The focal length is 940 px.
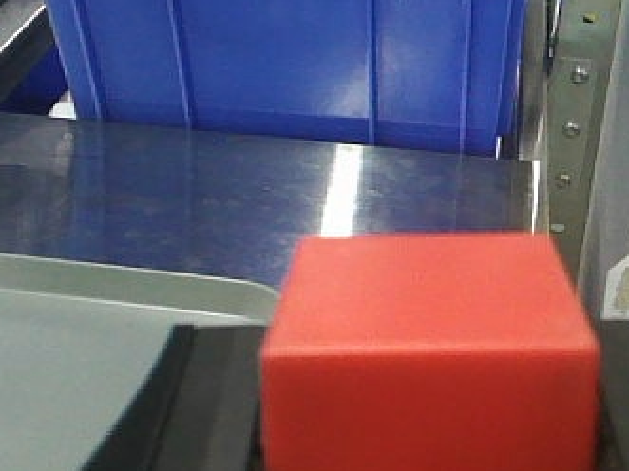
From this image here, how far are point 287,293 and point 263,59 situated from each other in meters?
0.548

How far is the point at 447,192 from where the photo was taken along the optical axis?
589 mm

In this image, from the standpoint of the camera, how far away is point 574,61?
72.1 centimetres

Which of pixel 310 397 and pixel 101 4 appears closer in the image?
pixel 310 397

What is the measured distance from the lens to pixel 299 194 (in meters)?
0.592

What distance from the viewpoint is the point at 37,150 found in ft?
2.107

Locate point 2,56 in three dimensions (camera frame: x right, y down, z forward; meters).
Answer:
(-0.248, -0.145, 0.781)

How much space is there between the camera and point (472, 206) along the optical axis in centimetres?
57.4

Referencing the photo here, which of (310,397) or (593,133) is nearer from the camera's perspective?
(310,397)

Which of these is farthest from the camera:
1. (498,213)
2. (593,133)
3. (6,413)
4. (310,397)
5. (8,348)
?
(593,133)

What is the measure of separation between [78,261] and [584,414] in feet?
1.532

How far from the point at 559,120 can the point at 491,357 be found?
0.687m

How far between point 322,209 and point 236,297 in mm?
117

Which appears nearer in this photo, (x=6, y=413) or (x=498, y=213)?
(x=6, y=413)

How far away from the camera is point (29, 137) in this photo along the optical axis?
65.8 centimetres

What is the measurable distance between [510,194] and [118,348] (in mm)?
257

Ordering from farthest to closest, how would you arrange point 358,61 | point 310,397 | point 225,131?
point 225,131
point 358,61
point 310,397

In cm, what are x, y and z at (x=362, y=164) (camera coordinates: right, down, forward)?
(3.1, -4.7, 62.2)

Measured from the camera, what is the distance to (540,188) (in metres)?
0.600

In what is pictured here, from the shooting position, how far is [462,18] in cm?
58.7

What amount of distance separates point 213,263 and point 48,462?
0.505 feet

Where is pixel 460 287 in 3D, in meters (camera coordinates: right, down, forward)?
(0.016, 0.006, 0.104)

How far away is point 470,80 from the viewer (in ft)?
2.022
